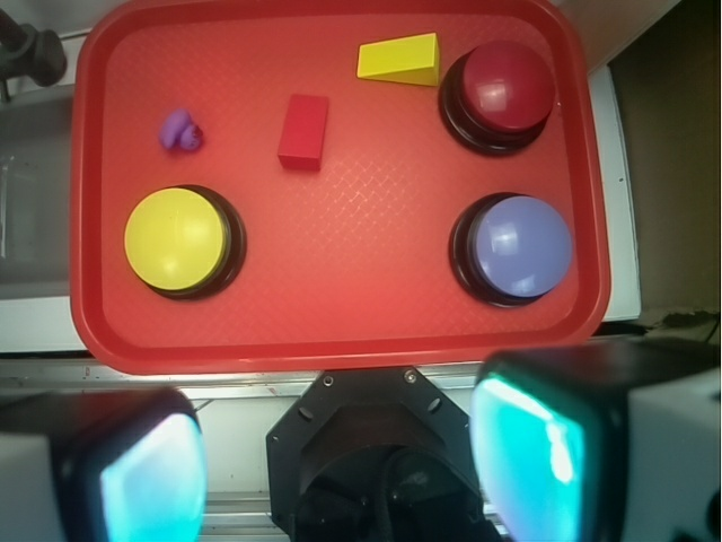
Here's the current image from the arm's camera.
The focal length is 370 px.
If I'm looking through this camera, how far away is the yellow button @ (x=178, y=242)? Roughly is fine.

264 millimetres

please estimate depth for the small purple toy @ (x=181, y=131)
Roughly is fine.

279 millimetres

How far does the blue button @ (x=517, y=246) lie from the point of view of this shot? Roughly is fine.

260 millimetres

What is the distance between the camera and the red button @ (x=501, y=89)? Roughly is fine.

258 millimetres

Please tell me the depth of the red tray @ (x=340, y=328) as seen from the camera. Roughly is fine.

292 millimetres

depth from camera for the spot at pixel (x=309, y=176)
Roughly is fine.

296 millimetres

Report the depth value at the yellow wedge @ (x=401, y=59). Roughly is fine.

282 millimetres

From where this photo was taken, how far away is the spot at pixel (x=340, y=242)? Roughly is fine.

294 millimetres

